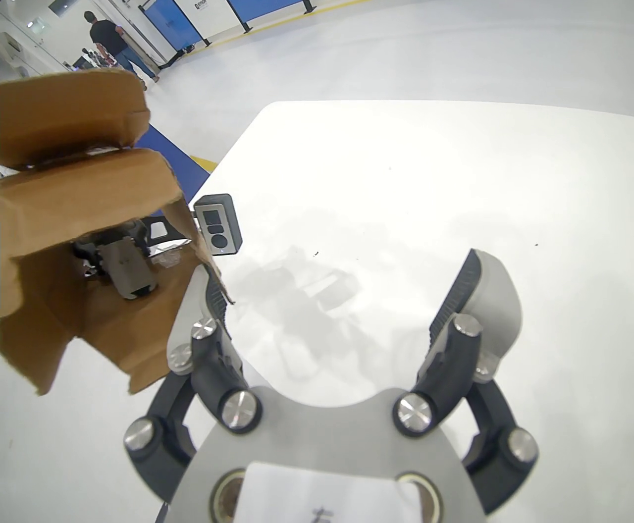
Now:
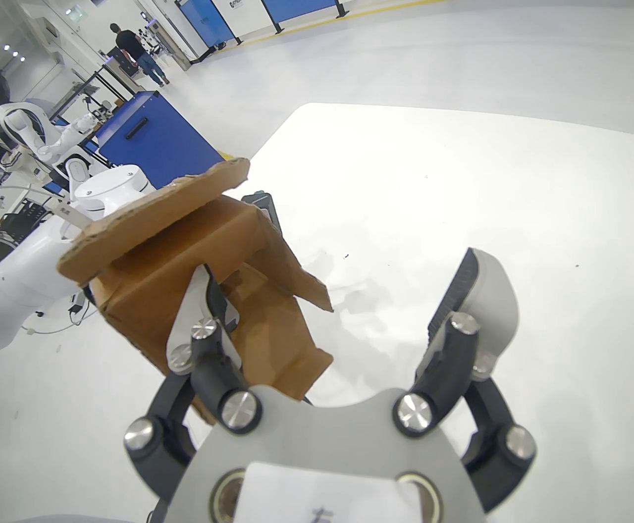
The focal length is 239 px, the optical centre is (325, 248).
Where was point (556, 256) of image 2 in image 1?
[520, 236]
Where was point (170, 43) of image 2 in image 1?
[136, 50]
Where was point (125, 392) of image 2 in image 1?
[117, 410]
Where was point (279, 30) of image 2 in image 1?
[247, 30]
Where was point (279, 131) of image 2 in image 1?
[247, 131]
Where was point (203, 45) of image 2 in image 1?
[171, 49]
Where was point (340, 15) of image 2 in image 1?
[307, 10]
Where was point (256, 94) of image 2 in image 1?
[228, 95]
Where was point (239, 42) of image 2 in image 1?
[208, 44]
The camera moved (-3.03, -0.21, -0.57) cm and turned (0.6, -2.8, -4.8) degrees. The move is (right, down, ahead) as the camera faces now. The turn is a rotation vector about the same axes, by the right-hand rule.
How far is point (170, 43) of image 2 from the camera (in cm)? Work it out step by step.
In image 1: (136, 50)
Lens distortion: too large to triangulate
Depth ~ 461.1 cm
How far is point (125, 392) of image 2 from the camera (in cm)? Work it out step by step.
In image 1: (117, 410)
Lens distortion: too large to triangulate
Depth ~ 128.5 cm
